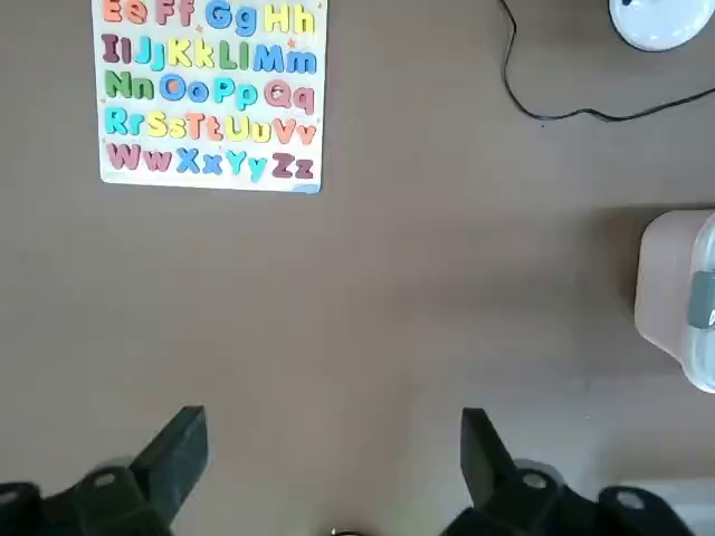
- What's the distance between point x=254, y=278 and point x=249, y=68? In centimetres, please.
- ~28 centimetres.
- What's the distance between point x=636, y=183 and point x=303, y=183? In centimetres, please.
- ~47 centimetres.
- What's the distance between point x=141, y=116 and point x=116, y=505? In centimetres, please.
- ~60 centimetres.
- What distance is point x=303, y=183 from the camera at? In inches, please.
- ~24 inches.
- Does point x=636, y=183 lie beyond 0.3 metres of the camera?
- Yes.
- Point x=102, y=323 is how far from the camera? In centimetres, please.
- ~63 centimetres.
